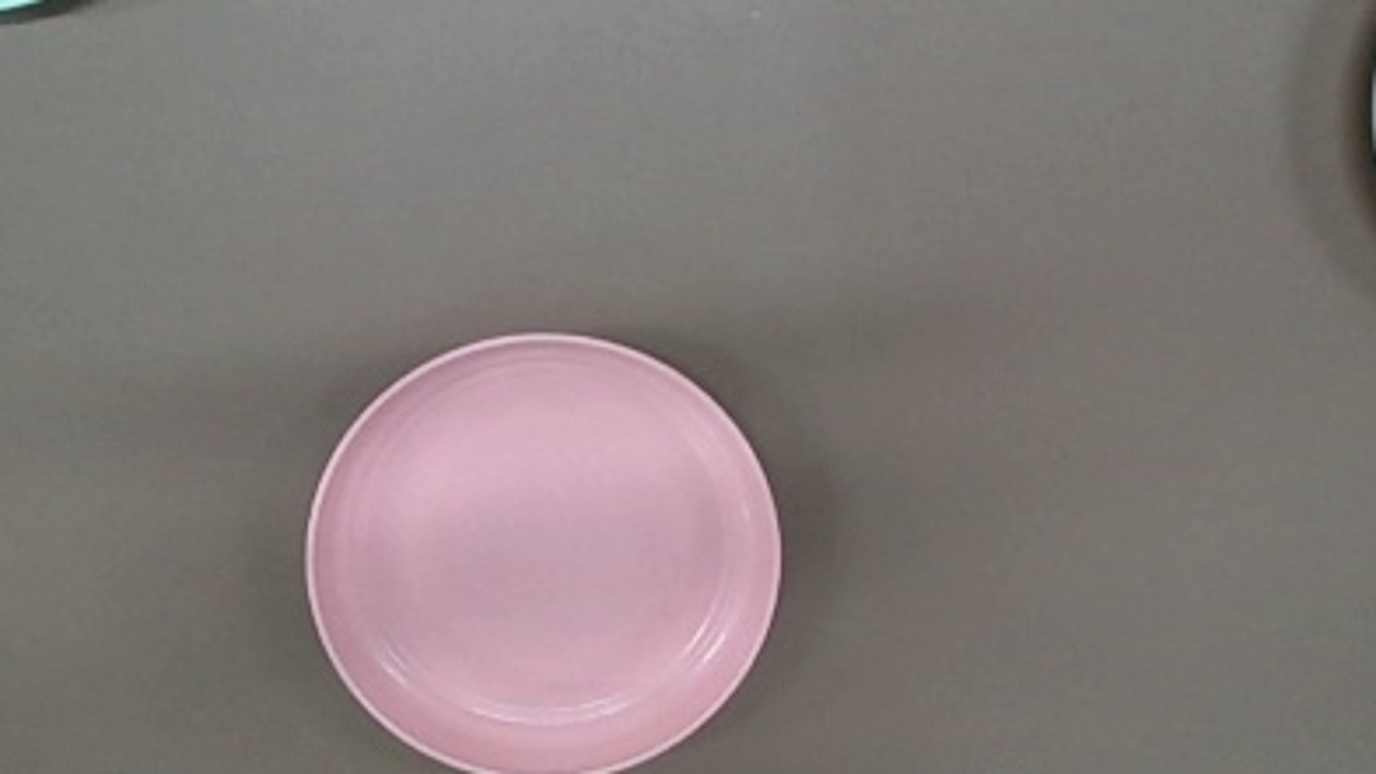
> For a two-finger grasp, how wide is the pink plate (inches)? Digits only.
7.8
> From this vantage point, how far off is the pink plate (inches)? Digits only.
23.2
